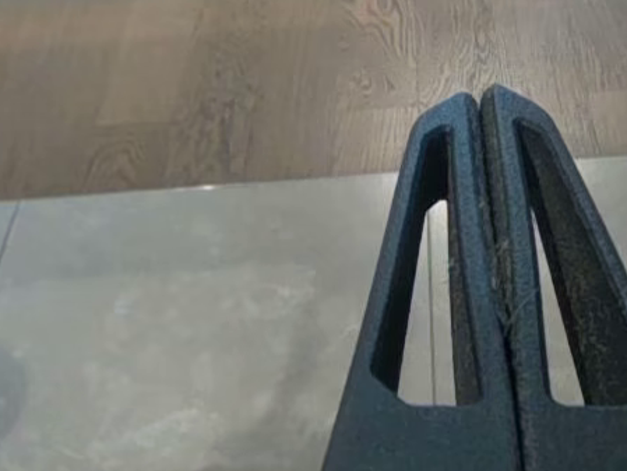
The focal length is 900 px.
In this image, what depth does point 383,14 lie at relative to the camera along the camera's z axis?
1476mm

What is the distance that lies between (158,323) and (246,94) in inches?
16.28

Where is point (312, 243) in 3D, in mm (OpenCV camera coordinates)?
(2, 11, 1213)

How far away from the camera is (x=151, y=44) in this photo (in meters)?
1.521

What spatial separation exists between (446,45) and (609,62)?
259 mm

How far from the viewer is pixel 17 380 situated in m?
1.164

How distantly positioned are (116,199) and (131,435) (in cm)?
37.2

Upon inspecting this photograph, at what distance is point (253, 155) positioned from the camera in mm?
1327

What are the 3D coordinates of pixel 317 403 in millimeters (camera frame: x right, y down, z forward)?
(9, 194, 1067)

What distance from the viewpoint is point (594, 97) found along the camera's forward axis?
1.286 m

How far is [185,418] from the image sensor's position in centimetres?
109.2

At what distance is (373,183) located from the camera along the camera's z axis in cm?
125.2

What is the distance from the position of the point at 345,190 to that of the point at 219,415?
1.168 ft

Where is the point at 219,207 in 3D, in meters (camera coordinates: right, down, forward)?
(-0.126, -0.040, 1.277)

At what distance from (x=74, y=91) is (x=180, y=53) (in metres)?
0.179

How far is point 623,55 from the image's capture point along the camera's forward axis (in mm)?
1328

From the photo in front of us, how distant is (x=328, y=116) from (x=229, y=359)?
416 millimetres

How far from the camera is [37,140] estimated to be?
1.422 meters
